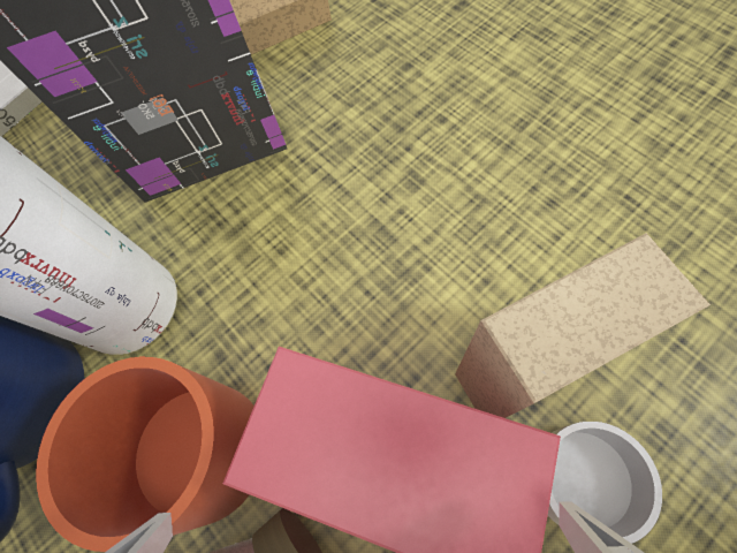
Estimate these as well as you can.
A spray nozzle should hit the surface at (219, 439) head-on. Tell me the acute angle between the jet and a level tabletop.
1 degree.
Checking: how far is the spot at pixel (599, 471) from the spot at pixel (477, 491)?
0.095 m.
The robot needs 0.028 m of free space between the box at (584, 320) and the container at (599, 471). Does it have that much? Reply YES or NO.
NO.
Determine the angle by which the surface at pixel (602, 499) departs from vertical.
90 degrees.
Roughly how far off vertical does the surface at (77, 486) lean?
0 degrees.
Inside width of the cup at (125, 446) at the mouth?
0.054 m.
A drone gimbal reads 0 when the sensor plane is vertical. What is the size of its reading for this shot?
67 degrees.
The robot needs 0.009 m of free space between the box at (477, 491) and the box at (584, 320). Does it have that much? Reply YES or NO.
NO.
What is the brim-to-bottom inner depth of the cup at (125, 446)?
0.053 m.
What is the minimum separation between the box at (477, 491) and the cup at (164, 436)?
0.012 m.
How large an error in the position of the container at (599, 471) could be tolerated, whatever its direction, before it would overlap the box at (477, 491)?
0.010 m.
